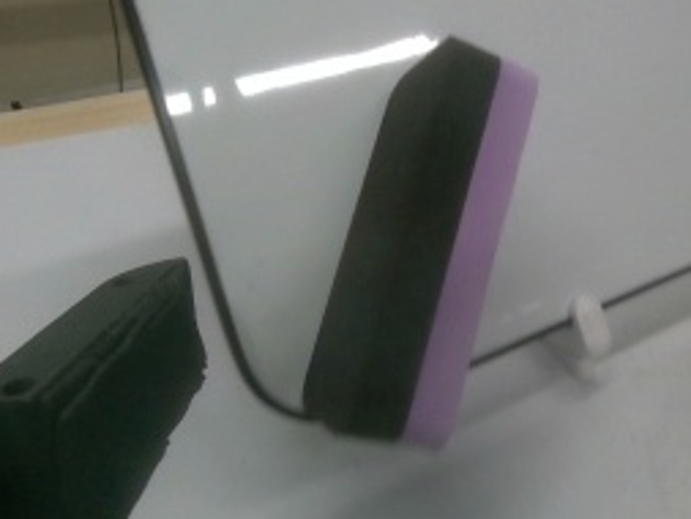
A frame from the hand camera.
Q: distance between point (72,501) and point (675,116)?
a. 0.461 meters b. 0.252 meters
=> b
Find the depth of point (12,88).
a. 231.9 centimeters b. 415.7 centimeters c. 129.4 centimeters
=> c
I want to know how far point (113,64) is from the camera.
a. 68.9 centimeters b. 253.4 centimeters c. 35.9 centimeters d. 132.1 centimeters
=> d
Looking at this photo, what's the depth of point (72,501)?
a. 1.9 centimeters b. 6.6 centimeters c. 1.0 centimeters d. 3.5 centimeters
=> b
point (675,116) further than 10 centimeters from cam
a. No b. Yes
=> b
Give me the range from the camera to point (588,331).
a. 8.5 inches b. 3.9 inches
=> a
